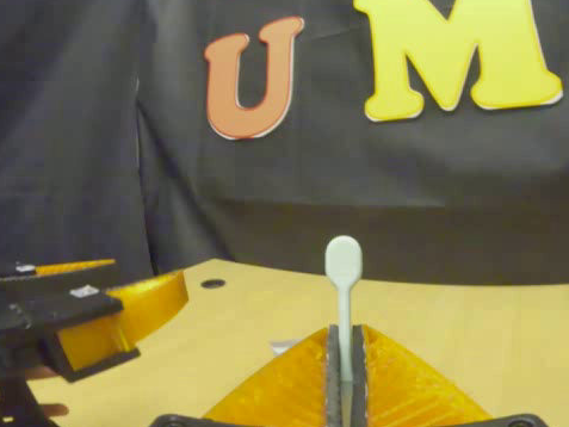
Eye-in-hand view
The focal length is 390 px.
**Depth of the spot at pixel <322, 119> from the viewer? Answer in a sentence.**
The z-distance from the camera to the spot at pixel <322, 119> is 785 mm.

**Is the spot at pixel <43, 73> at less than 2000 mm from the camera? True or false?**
True.

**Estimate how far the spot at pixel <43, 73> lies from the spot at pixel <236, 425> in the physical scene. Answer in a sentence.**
The Euclidean distance from the spot at pixel <236, 425> to the spot at pixel <43, 73> measures 1318 mm.

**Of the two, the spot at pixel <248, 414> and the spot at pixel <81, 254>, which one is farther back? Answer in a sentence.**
Depth comparison of the spot at pixel <248, 414> and the spot at pixel <81, 254>: the farther is the spot at pixel <81, 254>.

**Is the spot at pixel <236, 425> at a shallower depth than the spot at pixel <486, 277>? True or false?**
True.

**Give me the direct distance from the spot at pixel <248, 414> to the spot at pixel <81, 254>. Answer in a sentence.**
Taking depth into account, the spot at pixel <248, 414> and the spot at pixel <81, 254> are 1084 mm apart.

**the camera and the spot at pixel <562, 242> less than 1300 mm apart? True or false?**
True.

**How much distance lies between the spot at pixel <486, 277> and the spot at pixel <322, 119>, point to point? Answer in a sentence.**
Measured in 3D, the distance from the spot at pixel <486, 277> to the spot at pixel <322, 119> is 489 mm.

